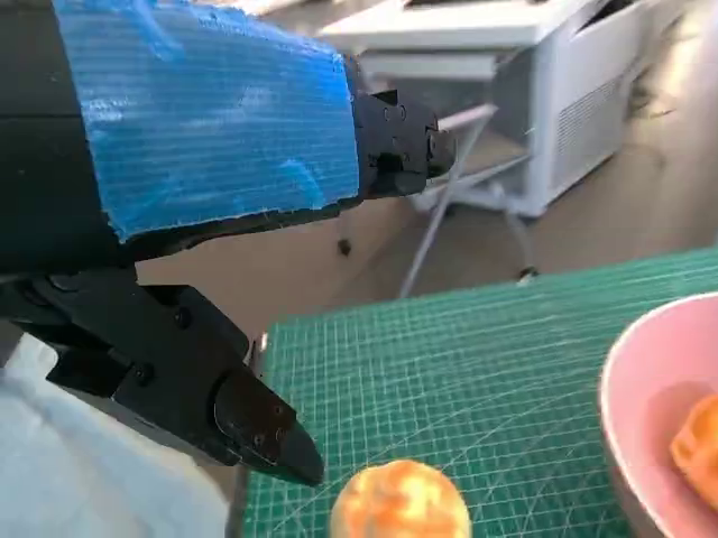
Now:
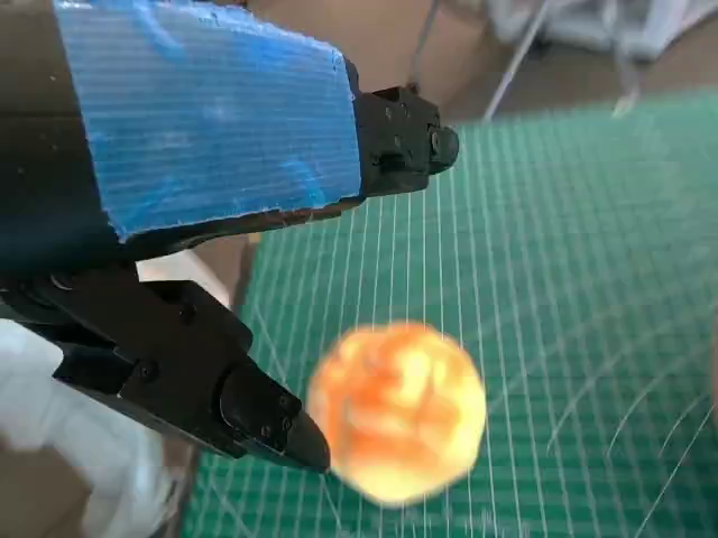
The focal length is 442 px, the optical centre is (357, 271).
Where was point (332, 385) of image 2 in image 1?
[353, 512]
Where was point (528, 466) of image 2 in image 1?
out of view
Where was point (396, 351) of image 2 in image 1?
[400, 479]
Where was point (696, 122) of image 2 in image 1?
[573, 290]
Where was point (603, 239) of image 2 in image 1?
[529, 378]
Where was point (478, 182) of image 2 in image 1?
[432, 338]
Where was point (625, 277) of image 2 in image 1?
[549, 406]
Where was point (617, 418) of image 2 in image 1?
[564, 517]
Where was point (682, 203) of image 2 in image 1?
[576, 348]
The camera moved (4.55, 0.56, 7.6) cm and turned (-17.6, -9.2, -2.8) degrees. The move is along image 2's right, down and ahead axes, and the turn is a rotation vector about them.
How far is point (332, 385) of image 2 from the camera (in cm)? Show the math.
Match in image 1: (353, 512)
Lens distortion: small
With the camera's turn undone = (353, 512) rotated by (17.6, 9.2, 2.8) degrees = (414, 359)
Shift in x = 414 − 332 = 82 px
Pixels from centre = 414 − 357 = 57 px
Depth = (focal length × move right − pixels from centre × move ahead) / shift = (442 × 4.55 − 57 × 7.6) / 82 = (2011.1 − 433.2) / 82 = 1577.9 / 82 = 19.2 cm
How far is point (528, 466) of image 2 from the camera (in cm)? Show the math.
Match in image 1: out of view, so can't triangulate
Depth ≈ 19.2 cm
